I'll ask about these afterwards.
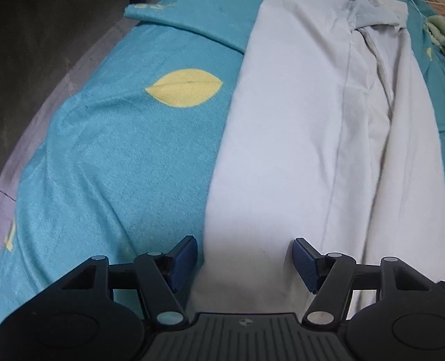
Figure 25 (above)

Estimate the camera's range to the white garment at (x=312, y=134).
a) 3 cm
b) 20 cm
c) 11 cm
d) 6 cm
b
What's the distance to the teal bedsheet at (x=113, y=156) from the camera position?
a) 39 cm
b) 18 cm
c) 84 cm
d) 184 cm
b
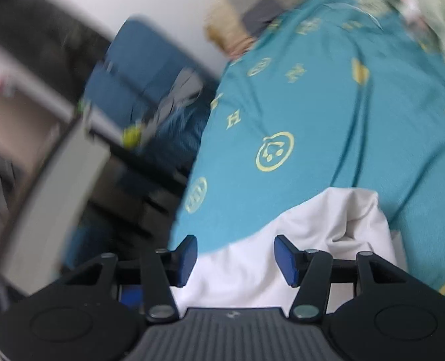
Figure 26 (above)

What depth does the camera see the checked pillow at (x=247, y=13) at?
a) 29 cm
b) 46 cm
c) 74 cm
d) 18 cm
c
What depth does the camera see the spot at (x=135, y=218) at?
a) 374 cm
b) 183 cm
b
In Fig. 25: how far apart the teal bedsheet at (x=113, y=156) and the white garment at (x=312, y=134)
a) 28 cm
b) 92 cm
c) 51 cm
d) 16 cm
d
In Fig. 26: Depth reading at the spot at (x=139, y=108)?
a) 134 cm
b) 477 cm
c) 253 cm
a
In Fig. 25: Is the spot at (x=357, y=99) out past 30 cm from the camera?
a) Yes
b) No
b
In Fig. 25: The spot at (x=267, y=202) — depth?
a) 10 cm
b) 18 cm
b
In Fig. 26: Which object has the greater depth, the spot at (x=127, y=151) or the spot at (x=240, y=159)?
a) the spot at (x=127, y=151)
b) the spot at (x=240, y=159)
a
